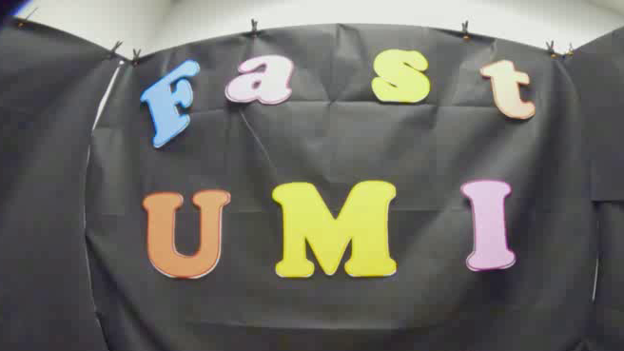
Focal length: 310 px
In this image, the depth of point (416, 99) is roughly 89.5 cm.
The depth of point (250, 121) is 95.5 cm.
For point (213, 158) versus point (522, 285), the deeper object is point (213, 158).
